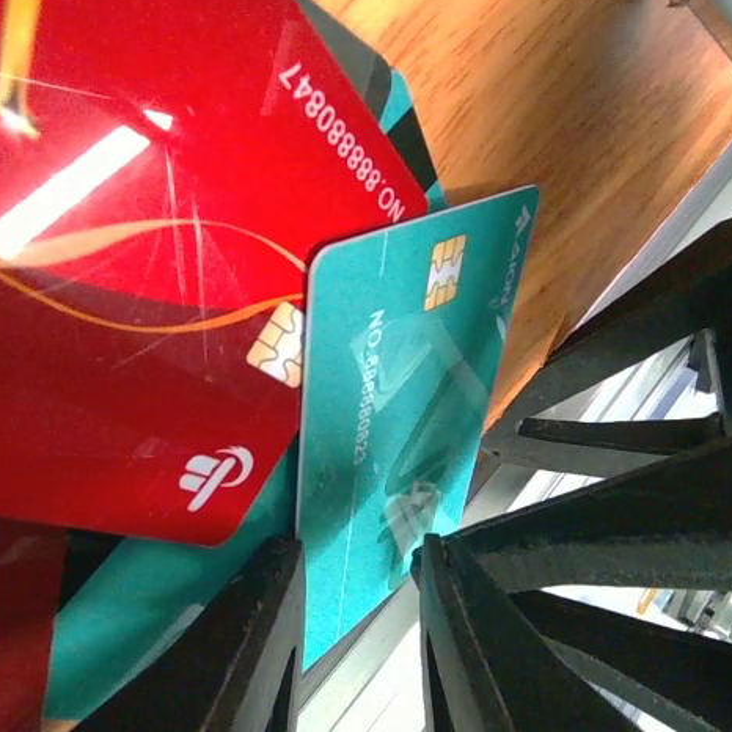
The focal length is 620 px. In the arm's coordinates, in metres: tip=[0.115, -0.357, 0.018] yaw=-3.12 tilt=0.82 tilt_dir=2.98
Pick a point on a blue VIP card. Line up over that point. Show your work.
Blue VIP card: at (410, 300)
Going straight down, the gripper lands at: (326, 538)
Error right in the picture: about 0.017 m
Error up in the picture: about 0.038 m
Picture right, in the arm's axes = (cos(yaw), sin(yaw)) = (cos(-3.12), sin(-3.12)) = (-1.000, -0.022)
Picture up, in the arm's axes = (-sin(yaw), cos(yaw)) = (0.022, -1.000)
Move = error right * picture right + error up * picture up = 0.017 * (-1.000, -0.022) + 0.038 * (0.022, -1.000) = (-0.016, -0.038) m
Target = tip + move = (0.115, -0.357) + (-0.016, -0.038) = (0.099, -0.395) m
Distance to move = sqrt((-0.016)^2 + (-0.038)^2) = 0.041 m
Lined up before the move (within 0.02 m)? 0.041 >= 0.02, so no
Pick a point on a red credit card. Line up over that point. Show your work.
Red credit card: at (109, 165)
Going straight down, the gripper lands at: (326, 538)
Error right in the picture: about -0.023 m
Error up in the picture: about 0.066 m
Picture right, in the arm's axes = (cos(yaw), sin(yaw)) = (cos(-3.12), sin(-3.12)) = (-1.000, -0.022)
Picture up, in the arm's axes = (-sin(yaw), cos(yaw)) = (0.022, -1.000)
Move = error right * picture right + error up * picture up = -0.023 * (-1.000, -0.022) + 0.066 * (0.022, -1.000) = (0.024, -0.065) m
Target = tip + move = (0.115, -0.357) + (0.024, -0.065) = (0.139, -0.422) m
Distance to move = sqrt(0.024^2 + (-0.065)^2) = 0.069 m
Lined up before the move (within 0.02 m)? 0.069 >= 0.02, so no
